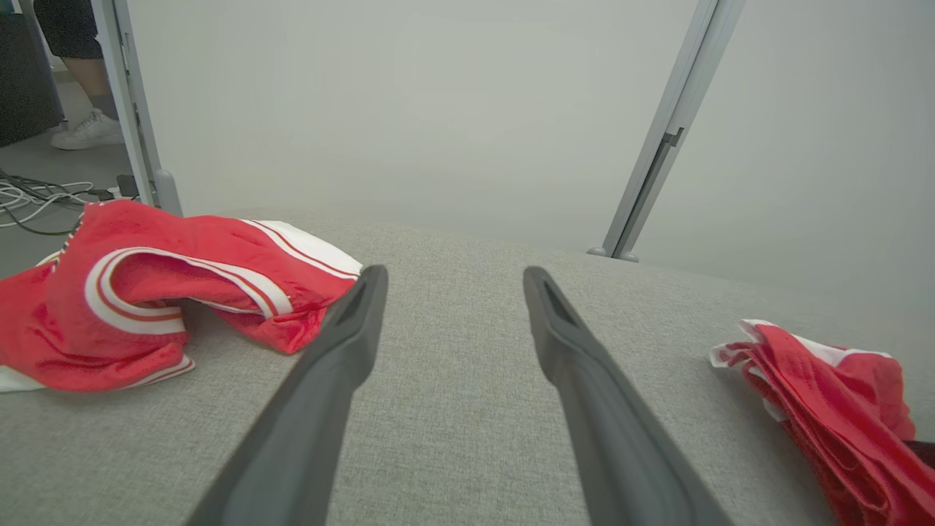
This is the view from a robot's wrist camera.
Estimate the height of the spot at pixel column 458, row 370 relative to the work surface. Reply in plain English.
Its height is 0.0 cm.
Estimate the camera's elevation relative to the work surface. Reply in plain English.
It's 20.9 cm up.
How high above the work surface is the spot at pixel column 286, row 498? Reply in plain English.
It's 15.0 cm up.
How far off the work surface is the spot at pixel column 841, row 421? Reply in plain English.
Its height is 5.0 cm.
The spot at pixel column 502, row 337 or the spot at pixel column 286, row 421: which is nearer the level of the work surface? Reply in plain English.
It's the spot at pixel column 502, row 337.
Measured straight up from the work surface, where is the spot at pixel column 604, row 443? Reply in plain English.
Its height is 15.4 cm.
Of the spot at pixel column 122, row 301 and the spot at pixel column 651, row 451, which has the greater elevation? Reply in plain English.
It's the spot at pixel column 651, row 451.
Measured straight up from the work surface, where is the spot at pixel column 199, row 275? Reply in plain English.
Its height is 6.0 cm.
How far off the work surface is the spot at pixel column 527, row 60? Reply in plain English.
It's 17.6 cm up.
